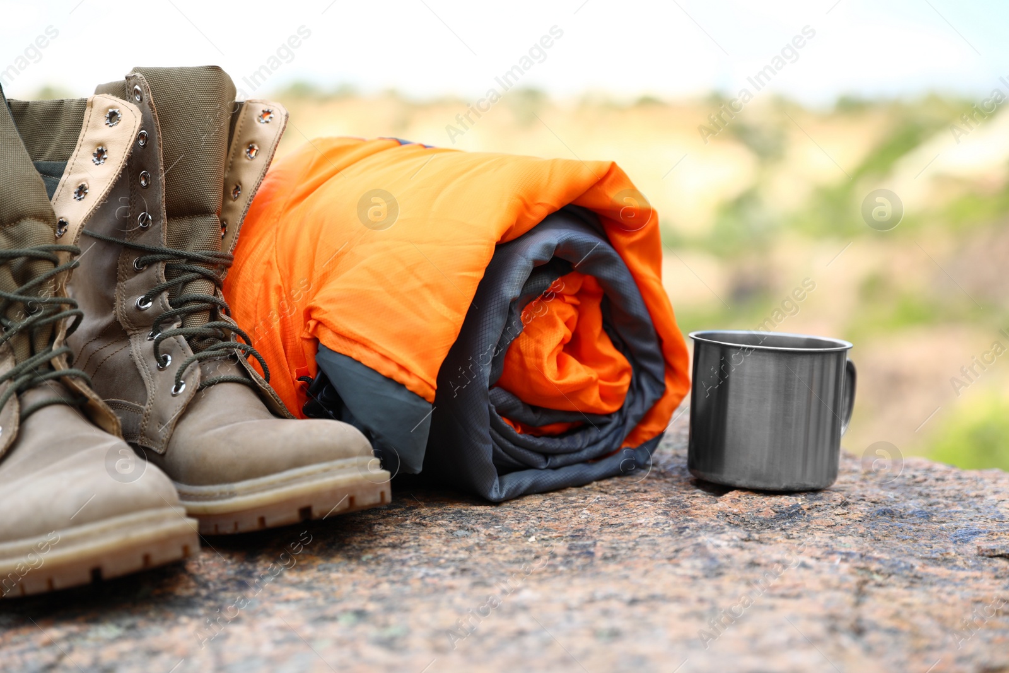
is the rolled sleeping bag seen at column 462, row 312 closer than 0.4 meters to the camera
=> no
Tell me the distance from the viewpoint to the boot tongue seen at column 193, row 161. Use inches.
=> approx. 29.1 inches
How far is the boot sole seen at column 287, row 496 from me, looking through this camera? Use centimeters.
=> approx. 64.1 centimeters
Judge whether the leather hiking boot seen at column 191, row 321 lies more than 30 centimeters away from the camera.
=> yes
